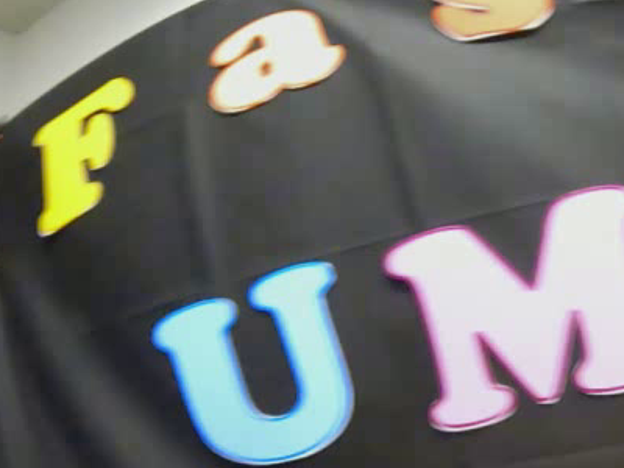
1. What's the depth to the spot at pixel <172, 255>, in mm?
Around 836 mm.
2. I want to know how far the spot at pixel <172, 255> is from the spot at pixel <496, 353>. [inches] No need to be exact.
approx 22 in
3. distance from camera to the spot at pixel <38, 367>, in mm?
It's 945 mm away.
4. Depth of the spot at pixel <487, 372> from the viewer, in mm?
About 587 mm.
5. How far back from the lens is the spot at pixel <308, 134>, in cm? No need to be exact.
Depth: 77 cm.
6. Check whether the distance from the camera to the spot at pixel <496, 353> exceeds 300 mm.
yes
